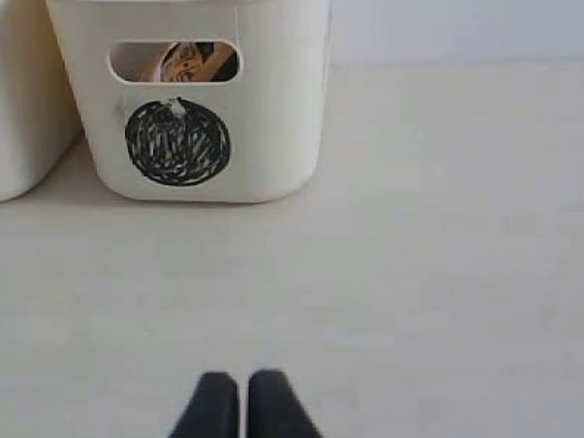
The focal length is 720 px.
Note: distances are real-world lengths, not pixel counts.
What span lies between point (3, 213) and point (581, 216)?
0.38m

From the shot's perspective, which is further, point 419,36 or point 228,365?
point 419,36

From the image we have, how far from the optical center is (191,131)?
0.45 meters

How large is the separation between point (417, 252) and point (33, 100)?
0.27 metres

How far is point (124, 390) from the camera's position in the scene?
0.35m

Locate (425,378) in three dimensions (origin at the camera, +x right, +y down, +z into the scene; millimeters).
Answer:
(64, 77, 354)

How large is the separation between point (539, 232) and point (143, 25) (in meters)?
0.26

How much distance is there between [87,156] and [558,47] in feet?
1.36

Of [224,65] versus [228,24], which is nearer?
[228,24]

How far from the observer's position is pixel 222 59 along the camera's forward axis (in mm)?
437

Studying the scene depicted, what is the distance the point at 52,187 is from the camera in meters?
0.52

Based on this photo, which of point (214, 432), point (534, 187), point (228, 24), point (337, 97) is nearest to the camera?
point (214, 432)

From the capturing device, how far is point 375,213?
47.2cm

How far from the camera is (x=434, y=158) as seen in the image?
0.53m

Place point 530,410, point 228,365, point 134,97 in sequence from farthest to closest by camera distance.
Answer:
point 134,97 > point 228,365 > point 530,410

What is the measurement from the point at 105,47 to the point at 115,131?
0.06 meters

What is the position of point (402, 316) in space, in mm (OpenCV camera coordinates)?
(59, 52, 391)

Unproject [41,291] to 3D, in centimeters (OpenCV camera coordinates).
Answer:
(-14.7, 4.3, 41.9)

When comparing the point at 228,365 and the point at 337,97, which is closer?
the point at 228,365

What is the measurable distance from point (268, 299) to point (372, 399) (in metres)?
0.09

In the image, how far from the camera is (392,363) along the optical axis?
1.191ft

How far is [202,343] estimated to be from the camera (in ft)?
1.24

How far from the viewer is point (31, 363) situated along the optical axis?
0.37 metres
